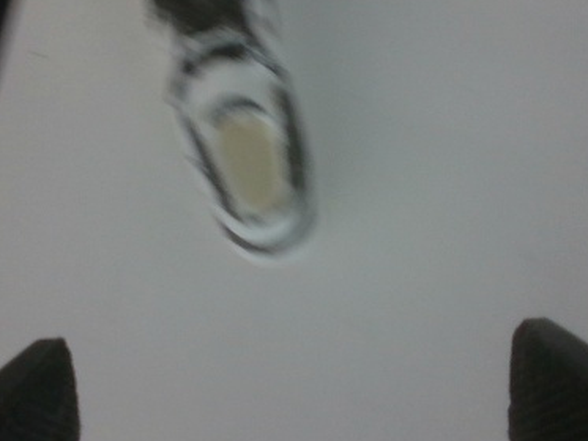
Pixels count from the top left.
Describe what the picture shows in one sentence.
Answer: A blurry, shiny, rounded object with a beige centre is seen against a plain pale grey surface, with dark gripper fingers at the bottom corners.
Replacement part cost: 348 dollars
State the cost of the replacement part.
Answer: 348 dollars
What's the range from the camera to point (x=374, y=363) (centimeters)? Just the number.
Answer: 32.5
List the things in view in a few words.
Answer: shiny object with beige centre, pale surface, gripper fingers
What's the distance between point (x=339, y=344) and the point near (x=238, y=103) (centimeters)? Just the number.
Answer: 11.9
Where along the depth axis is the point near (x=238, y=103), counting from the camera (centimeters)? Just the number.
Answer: 28.9
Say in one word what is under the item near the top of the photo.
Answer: Surface
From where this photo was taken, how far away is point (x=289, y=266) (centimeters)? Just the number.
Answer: 33.0
